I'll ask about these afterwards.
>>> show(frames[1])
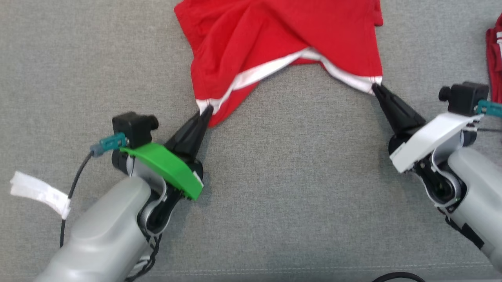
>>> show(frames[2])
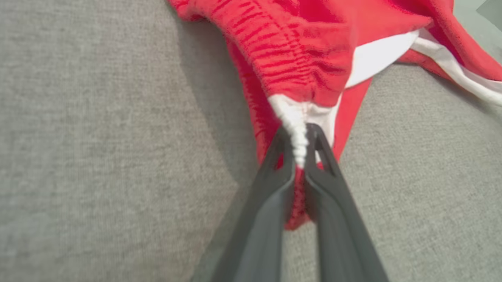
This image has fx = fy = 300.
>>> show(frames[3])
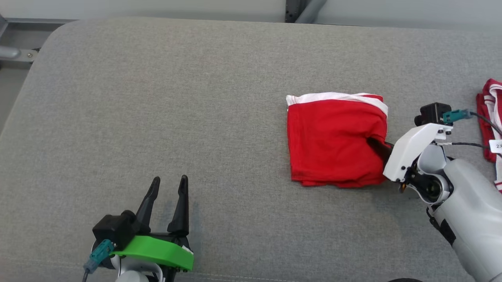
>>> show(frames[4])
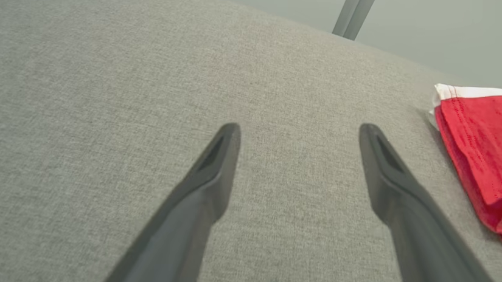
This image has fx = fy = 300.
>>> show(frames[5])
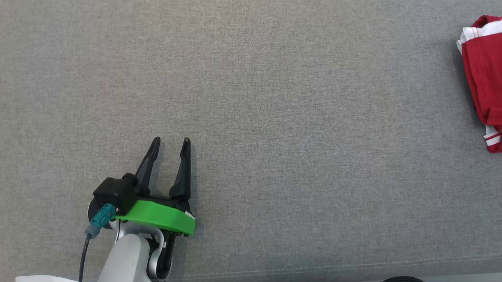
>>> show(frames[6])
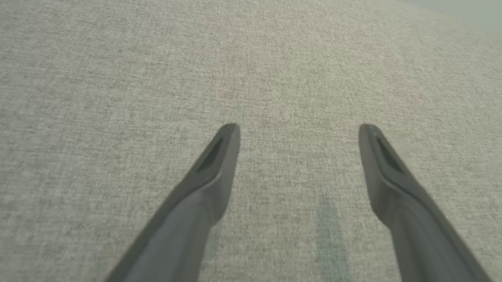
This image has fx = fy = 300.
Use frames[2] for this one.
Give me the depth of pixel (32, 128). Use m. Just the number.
0.101

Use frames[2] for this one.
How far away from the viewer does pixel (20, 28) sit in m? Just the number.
0.115

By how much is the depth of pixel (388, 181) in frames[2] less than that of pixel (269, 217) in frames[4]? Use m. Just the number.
0.041

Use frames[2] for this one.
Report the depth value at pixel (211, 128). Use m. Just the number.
0.122

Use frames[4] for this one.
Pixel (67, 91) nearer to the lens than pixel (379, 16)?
Yes.

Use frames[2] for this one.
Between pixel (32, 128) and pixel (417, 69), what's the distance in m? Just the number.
0.232

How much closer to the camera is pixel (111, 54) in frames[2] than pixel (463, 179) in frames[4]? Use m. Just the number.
0.106

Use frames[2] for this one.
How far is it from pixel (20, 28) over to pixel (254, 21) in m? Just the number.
0.087

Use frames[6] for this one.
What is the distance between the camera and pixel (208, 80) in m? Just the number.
0.157

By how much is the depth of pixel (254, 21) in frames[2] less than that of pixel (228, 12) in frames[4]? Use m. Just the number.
0.262

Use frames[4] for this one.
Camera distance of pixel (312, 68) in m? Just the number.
0.307

